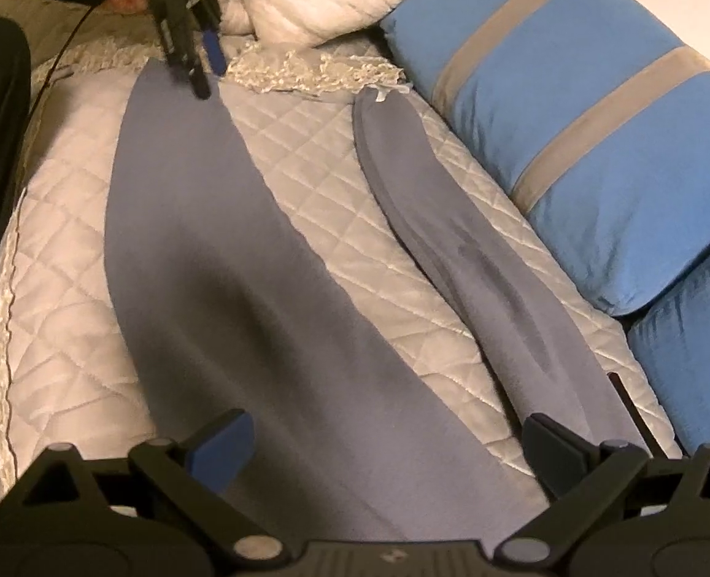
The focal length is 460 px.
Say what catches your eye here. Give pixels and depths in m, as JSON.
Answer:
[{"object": "quilted bedcover", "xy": [326, 149], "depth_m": 0.492}]

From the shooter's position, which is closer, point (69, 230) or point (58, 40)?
point (69, 230)

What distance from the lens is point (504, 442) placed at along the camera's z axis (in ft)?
1.04

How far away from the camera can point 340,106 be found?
581 millimetres

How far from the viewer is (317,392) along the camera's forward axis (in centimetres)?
27.0

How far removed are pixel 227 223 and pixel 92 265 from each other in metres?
0.11

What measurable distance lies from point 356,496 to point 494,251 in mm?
309

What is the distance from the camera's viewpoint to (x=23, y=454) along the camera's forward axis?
18.9 cm

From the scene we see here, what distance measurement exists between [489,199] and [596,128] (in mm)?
167

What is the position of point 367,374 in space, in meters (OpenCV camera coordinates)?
(0.007, 0.054, 0.285)

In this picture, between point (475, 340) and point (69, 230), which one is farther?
point (475, 340)

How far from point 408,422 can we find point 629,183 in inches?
15.14

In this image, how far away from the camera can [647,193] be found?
0.43 m

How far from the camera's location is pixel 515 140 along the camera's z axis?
545 millimetres

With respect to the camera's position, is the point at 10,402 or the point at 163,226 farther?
the point at 163,226

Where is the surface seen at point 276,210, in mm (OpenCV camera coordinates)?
(-66, -65, 373)

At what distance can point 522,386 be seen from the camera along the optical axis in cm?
32.0

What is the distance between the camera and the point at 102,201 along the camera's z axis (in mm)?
315
